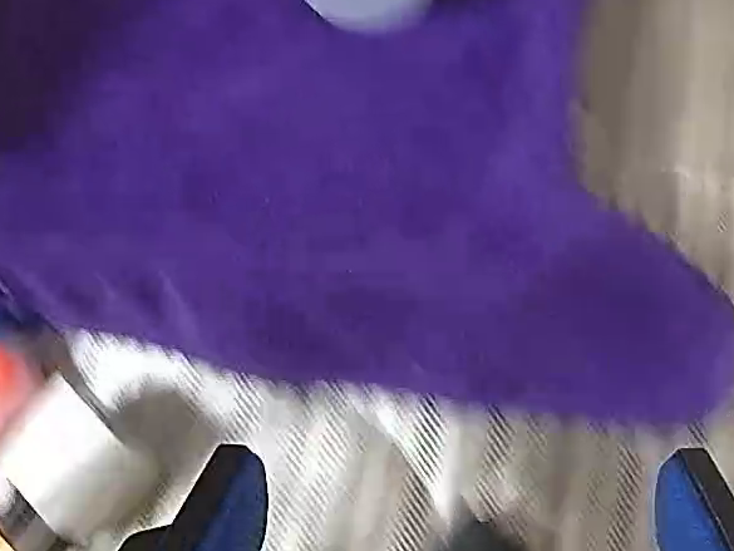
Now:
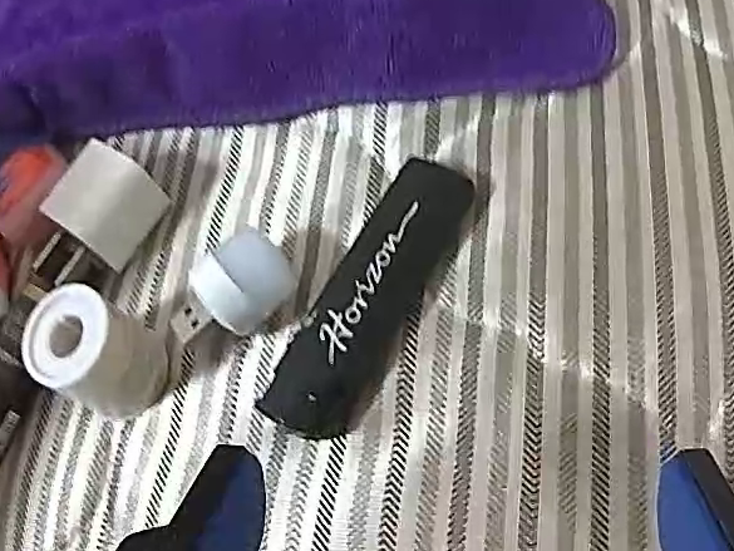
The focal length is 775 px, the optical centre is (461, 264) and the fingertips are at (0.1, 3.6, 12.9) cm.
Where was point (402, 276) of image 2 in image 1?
out of view
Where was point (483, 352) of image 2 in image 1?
out of view
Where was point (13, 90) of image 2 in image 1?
out of view
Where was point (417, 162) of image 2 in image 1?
[470, 518]
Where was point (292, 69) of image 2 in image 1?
[325, 342]
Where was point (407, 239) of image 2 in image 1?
out of view
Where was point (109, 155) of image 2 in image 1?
[84, 415]
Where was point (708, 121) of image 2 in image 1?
out of view
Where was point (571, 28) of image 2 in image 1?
[691, 353]
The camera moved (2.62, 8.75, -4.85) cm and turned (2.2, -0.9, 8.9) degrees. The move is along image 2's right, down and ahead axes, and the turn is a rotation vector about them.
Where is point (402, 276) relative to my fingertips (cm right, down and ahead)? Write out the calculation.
Same point in image 1: out of view, so can't triangulate
Depth ≈ 19.4 cm
Right of the camera = (x - centre x) * depth / focal length = (402 - 461) * 19.4 / 775 = -1.5 cm
Down from the camera = (y - centre y) * depth / focal length = (276 - 264) * 19.4 / 775 = 0.3 cm
Offset = (right, down, depth) - fingertips = (-1.5, 0.3, 19.4) - (0.1, 3.6, 12.9) = (-1.6, -3.3, 6.5) cm
Between the fingers? no
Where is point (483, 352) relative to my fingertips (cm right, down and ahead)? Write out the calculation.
Same point in image 1: out of view, so can't triangulate
Depth ≈ 19.1 cm
Right of the camera = (x - centre x) * depth / focal length = (483 - 461) * 19.1 / 775 = 0.5 cm
Down from the camera = (y - centre y) * depth / focal length = (352 - 264) * 19.1 / 775 = 2.2 cm
Offset = (right, down, depth) - fingertips = (0.5, 2.2, 19.1) - (0.1, 3.6, 12.9) = (0.4, -1.4, 6.2) cm
Between the fingers? no
